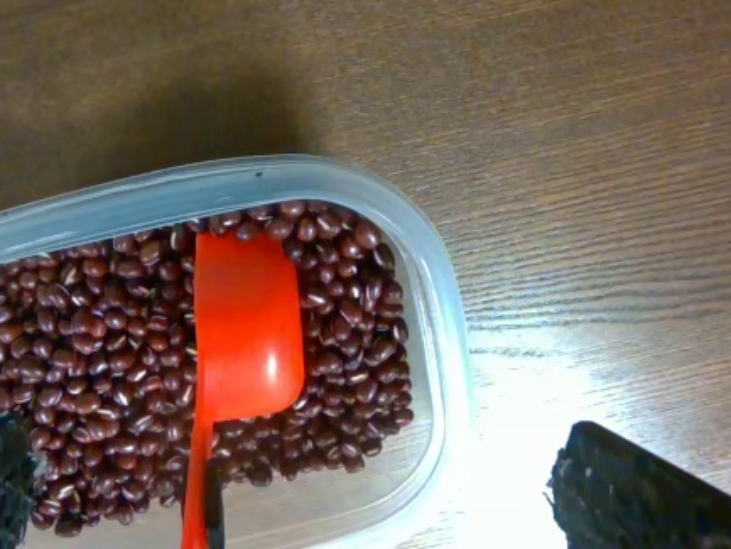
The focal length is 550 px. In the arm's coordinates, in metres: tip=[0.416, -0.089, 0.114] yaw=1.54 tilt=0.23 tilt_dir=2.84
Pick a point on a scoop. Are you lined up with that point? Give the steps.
Scoop: pixel (249, 335)
Going straight down, the gripper lands at: (290, 329)
Gap right in the image ≈ -0.011 m
Gap up in the image ≈ 0.000 m
Image right, in the arm's axes = (cos(yaw), sin(yaw)) = (cos(1.54), sin(1.54)) = (0.031, 1.000)
Image up, in the arm's axes = (-sin(yaw), cos(yaw)) = (-1.000, 0.031)
Move = gap right × image right + gap up × image up = -0.011 × (0.031, 1.000) + 0.000 × (-1.000, 0.031) = (0.000, -0.011) m
Goal = tip + move = (0.416, -0.089) + (0.000, -0.011) = (0.416, -0.100) m
Length of the move = √(0.000² + (-0.011)²) = 0.011 m
Lined up (within 0.02 m)? 0.011 < 0.02, so yes
